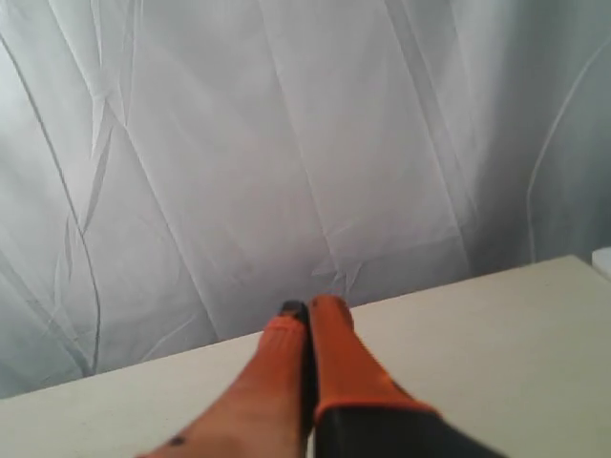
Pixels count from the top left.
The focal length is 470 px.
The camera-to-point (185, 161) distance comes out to 0.743 meters.
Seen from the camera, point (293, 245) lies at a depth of 0.810 meters.
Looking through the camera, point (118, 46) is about 0.678 meters away.
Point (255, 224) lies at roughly 0.790 meters from the camera.
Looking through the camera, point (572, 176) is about 0.777 meters away.
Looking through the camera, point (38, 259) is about 0.800 meters away.
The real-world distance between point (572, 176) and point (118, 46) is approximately 0.733 meters.
